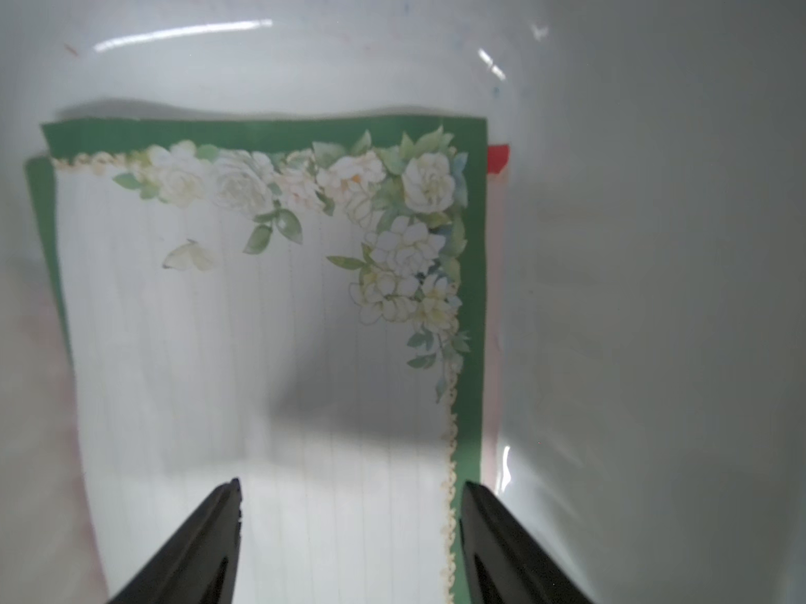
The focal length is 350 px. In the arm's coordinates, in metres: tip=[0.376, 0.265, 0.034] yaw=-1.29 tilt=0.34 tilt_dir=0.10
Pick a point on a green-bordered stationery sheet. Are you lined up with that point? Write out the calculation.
Green-bordered stationery sheet: pixel (261, 323)
Spot straight below the gripper: (354, 463)
Error right in the picture ≈ -0.028 m
Error up in the picture ≈ 0.043 m
Picture right, in the arm's axes = (cos(yaw), sin(yaw)) = (cos(-1.29), sin(-1.29)) = (0.277, -0.961)
Picture up, in the arm's axes = (-sin(yaw), cos(yaw)) = (0.961, 0.277)
Move = error right * picture right + error up * picture up = -0.028 * (0.277, -0.961) + 0.043 * (0.961, 0.277) = (0.034, 0.039) m
Target = tip + move = (0.376, 0.265) + (0.034, 0.039) = (0.410, 0.304) m
Length of the move = sqrt(0.034^2 + 0.039^2) = 0.052 m
Lined up (within 0.02 m)? 0.052 >= 0.02, so no
